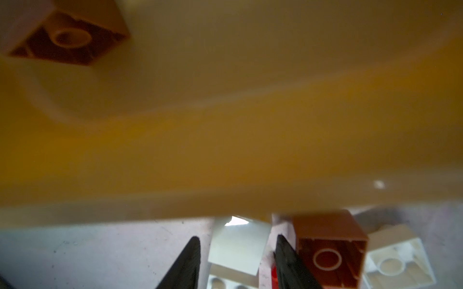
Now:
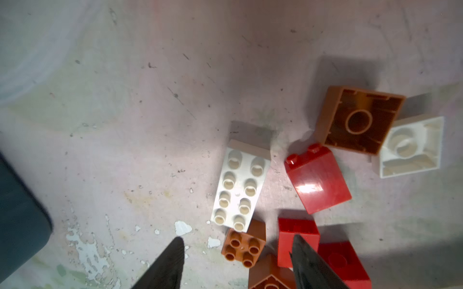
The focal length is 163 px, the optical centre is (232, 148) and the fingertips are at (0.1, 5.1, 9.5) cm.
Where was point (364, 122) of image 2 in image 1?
[333, 260]
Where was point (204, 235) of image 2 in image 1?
out of view
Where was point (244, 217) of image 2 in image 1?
out of view
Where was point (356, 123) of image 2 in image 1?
[325, 260]
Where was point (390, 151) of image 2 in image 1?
[373, 263]
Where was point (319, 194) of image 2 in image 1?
out of view
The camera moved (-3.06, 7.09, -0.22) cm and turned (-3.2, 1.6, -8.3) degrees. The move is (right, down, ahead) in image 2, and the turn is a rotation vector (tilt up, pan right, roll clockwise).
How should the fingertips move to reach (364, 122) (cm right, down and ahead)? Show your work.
In image 1: (333, 260)
Lens distortion: small
With the camera's turn undone = (333, 260) rotated by (3.2, -1.6, 8.3) degrees = (308, 258)
Disparity in y = 258 - 122 = 136 px
Pixels from centre = 258 - 148 = 110 px
Depth = (focal length × move down - pixels from centre × move ahead) / disparity = (163 × 7.09 - 110 × (-0.22)) / 136 = (1155.67 - (-24.2)) / 136 = 1179.87 / 136 = 8.7 cm
Right of the camera = (x - centre x) × depth / focal length = (364 - 232) × 8.7 / 163 = 7.0 cm
Down from the camera = (y - centre y) × depth / focal length = (122 - 148) × 8.7 / 163 = -1.4 cm
Offset = (right, down, depth) - fingertips = (7.0, -1.4, 8.7) - (0.1, 5.1, 9.5) = (6.9, -6.5, -0.8) cm
Would the fingertips close on that exact spot? no
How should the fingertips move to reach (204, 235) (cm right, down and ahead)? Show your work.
In image 1: out of view, so can't triangulate
Depth by eye ≈ 17.2 cm
Right of the camera ≈ -3.0 cm
Down from the camera ≈ 8.6 cm
Offset = (right, down, depth) - fingertips = (-3.0, 8.6, 17.2) - (0.1, 5.1, 9.5) = (-3.1, 3.5, 7.7) cm
Would the fingertips close on that exact spot? no
